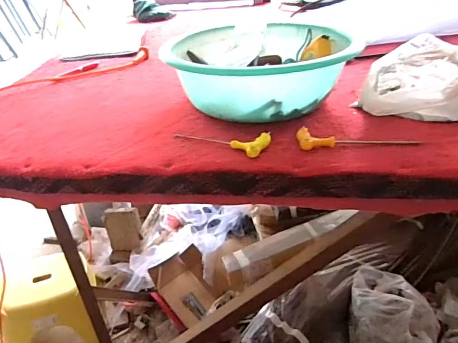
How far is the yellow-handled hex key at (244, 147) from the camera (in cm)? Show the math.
Edge pixels: (175, 138), (271, 136)
Actual size ~ 14.0 cm
Apparent size = sqrt((271 - 175)**2 + (138 - 136)**2) = 96 px
Focal length ~ 380 px
Distance = focal length * actual size / apparent size = 380 * 14.0 / 96 = 55.4 cm
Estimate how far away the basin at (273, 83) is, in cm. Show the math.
Edge pixels: (158, 56), (362, 50)
Actual size ~ 35.8 cm
Apparent size = sqrt((362 - 158)**2 + (56 - 50)**2) = 204 px
Distance = focal length * actual size / apparent size = 380 * 35.8 / 204 = 66.7 cm
